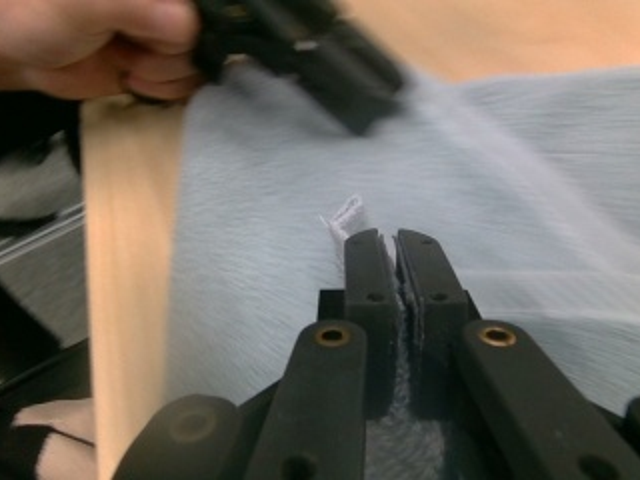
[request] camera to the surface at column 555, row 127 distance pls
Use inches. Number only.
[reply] 6.7
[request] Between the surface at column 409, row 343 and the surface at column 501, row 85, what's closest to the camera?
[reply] surface at column 409, row 343
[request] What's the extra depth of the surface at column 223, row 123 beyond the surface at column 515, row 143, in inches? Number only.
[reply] 2.9
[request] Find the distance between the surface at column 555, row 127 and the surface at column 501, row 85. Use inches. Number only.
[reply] 1.4
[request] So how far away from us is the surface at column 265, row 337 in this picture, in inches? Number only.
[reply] 6.2
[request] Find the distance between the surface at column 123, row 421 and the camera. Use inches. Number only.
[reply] 6.7
